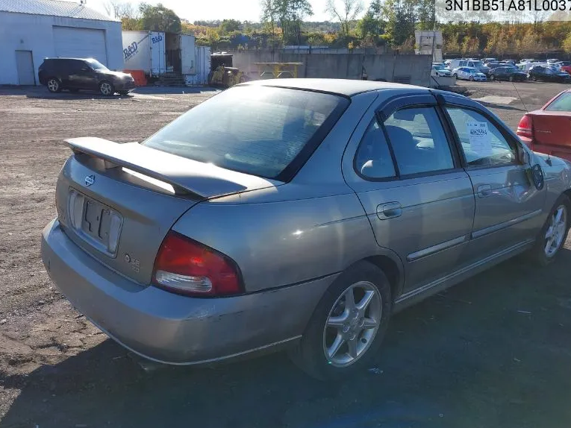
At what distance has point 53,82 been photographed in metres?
24.9

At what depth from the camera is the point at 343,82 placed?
11.6 ft

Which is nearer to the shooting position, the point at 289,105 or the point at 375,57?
the point at 289,105

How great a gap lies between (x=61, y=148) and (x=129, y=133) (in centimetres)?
228

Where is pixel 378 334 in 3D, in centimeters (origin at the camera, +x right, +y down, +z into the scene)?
(58, 75, 320)

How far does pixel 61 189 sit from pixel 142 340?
1.29m

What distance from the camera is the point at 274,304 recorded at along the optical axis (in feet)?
8.14

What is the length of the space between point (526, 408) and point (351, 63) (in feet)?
93.5

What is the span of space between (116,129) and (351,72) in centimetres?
1943

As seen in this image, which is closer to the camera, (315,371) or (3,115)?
(315,371)

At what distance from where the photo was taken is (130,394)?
2.84m

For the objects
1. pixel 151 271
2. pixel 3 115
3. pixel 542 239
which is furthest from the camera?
pixel 3 115

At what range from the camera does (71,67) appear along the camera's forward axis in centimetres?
2440

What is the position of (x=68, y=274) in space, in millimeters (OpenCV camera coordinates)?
(-1191, 334, 2866)

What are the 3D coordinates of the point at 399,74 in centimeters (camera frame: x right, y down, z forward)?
(646, -787, 2931)

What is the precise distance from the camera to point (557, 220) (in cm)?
498

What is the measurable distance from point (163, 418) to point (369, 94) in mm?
2196

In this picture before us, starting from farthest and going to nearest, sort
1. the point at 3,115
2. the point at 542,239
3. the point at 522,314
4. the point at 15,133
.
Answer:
1. the point at 3,115
2. the point at 15,133
3. the point at 542,239
4. the point at 522,314

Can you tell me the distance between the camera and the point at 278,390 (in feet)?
9.66

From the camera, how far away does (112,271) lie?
264 cm

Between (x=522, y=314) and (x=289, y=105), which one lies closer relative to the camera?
(x=289, y=105)

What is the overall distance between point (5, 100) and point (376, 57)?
1877 cm

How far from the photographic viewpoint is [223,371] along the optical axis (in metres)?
3.10
